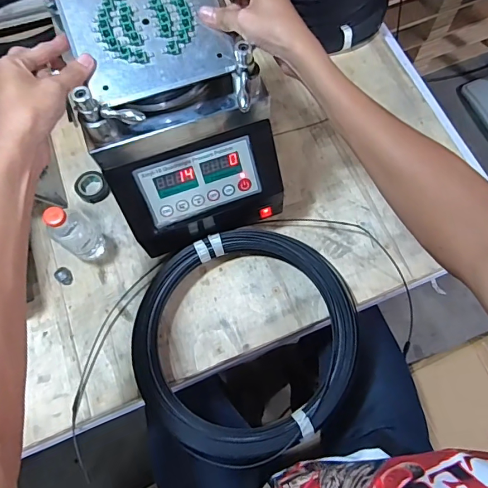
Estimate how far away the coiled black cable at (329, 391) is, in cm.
60.4
